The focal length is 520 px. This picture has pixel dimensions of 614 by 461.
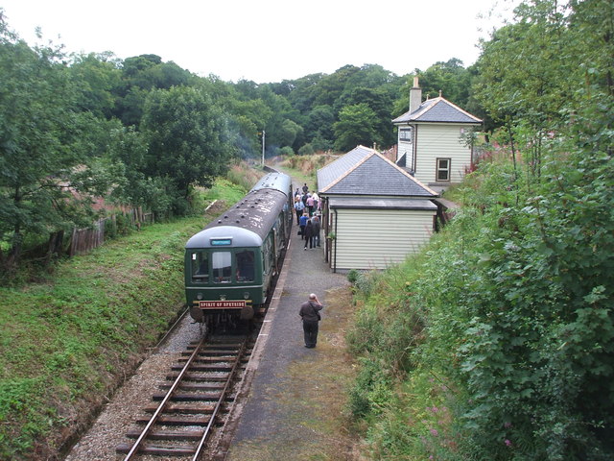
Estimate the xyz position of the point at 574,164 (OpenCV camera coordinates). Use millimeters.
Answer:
(2375, -584, 4621)

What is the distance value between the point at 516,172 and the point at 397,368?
3881 millimetres

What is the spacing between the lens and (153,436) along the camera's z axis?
841 centimetres

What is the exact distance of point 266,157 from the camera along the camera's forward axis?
6719 centimetres

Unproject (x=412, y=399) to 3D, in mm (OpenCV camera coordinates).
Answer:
(1621, 2599, 8023)

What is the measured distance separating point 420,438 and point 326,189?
12074mm

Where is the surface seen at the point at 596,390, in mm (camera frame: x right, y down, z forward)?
(2326, 1284, 4180)

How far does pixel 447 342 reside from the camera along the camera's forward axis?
6.39 m

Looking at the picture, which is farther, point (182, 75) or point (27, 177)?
point (182, 75)

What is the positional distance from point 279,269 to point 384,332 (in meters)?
8.18

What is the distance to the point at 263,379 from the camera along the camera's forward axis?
9.80 meters

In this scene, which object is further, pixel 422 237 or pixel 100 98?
pixel 100 98

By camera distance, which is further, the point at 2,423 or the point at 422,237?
the point at 422,237

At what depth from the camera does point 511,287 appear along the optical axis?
4.68 meters

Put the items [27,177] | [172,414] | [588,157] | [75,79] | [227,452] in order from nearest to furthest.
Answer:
[588,157] < [227,452] < [172,414] < [27,177] < [75,79]

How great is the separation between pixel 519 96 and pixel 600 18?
2.41m

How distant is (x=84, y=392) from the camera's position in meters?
9.52

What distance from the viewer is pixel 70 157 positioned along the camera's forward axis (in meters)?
12.4

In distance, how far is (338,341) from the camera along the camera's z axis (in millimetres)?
11664

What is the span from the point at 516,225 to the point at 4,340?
8693 mm

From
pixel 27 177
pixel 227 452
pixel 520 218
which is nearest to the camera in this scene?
pixel 520 218

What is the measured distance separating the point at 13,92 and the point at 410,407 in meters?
9.43

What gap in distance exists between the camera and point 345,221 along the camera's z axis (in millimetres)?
17328
